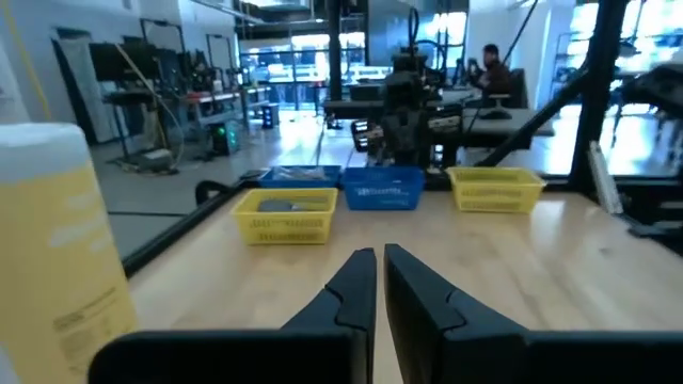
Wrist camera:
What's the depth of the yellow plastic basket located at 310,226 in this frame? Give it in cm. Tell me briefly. Around 51.3 centimeters.
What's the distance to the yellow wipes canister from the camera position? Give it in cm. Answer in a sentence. The camera is 25.6 centimeters from the yellow wipes canister.
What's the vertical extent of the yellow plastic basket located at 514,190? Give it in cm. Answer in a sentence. It stands 5.2 centimeters high.
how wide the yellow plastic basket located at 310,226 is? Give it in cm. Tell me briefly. roughly 14.4 centimeters
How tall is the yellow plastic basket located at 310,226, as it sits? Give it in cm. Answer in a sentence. It's 5.5 centimeters tall.
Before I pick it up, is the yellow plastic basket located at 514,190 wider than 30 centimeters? No
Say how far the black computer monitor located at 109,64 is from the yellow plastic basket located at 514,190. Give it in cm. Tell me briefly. Looks like 398.7 centimeters.
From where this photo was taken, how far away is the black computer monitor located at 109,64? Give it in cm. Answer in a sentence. I'd estimate 333.9 centimeters.
